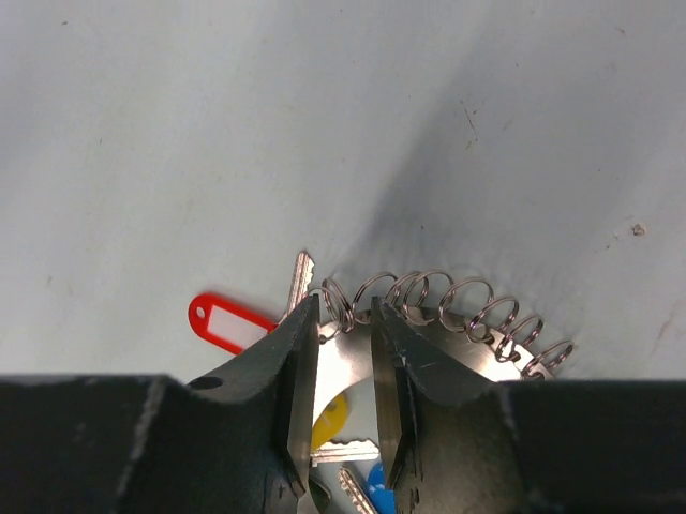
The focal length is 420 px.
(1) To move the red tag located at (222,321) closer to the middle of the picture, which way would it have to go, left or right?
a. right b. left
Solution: a
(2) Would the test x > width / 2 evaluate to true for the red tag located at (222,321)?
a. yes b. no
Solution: b
